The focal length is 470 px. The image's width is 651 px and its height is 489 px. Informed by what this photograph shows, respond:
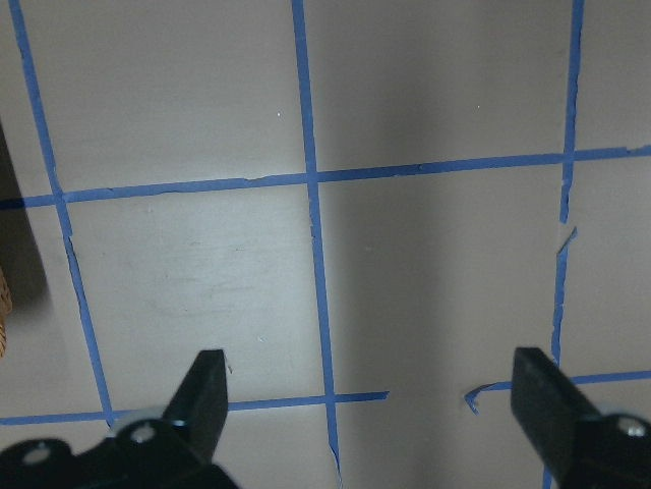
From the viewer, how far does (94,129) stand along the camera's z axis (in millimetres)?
422

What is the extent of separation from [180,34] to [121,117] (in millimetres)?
90

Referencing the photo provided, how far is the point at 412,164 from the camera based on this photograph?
0.434 meters

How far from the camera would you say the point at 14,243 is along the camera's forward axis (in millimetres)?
444

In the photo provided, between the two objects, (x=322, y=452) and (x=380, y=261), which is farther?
(x=322, y=452)

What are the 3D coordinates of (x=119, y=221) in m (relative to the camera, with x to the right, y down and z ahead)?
(-0.195, -0.023, 0.441)

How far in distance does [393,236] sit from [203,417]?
35.1 cm

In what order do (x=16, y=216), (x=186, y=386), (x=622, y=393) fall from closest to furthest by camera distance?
(x=186, y=386), (x=16, y=216), (x=622, y=393)

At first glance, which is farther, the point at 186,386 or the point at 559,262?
the point at 559,262

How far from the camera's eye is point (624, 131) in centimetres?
43.1

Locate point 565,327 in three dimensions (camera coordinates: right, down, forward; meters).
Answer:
(0.236, 0.081, 0.471)

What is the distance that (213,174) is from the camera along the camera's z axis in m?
0.433

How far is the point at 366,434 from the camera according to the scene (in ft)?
1.620

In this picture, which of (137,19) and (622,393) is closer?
(137,19)

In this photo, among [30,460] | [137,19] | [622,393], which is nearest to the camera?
[30,460]

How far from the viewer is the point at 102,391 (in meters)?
0.480

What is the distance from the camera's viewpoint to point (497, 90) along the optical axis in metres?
0.421

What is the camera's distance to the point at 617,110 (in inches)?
16.80

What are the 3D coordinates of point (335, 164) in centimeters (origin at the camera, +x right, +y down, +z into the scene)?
(0.6, -7.5, 43.3)

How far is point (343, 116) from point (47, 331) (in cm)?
35.5

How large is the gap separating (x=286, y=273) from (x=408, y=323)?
130 millimetres

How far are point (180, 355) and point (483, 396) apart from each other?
0.311 metres

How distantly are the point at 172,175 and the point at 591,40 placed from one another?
393mm
